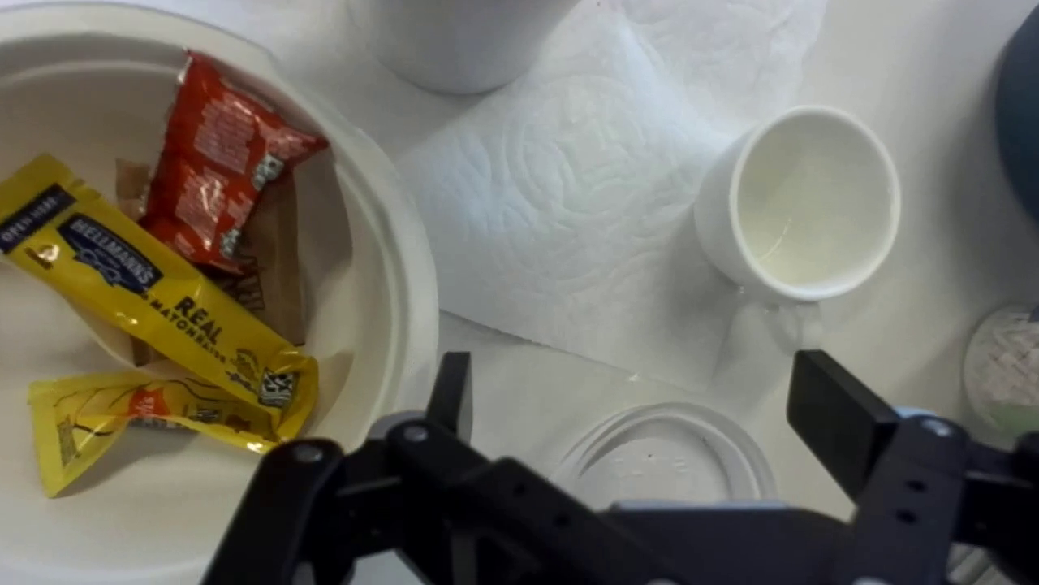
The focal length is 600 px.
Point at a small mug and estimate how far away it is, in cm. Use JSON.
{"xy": [811, 203], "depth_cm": 21.9}
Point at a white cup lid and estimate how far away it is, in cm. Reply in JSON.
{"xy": [670, 454], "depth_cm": 22.9}
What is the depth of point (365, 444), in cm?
12.2
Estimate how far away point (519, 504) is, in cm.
8.9
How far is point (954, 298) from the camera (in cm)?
25.8
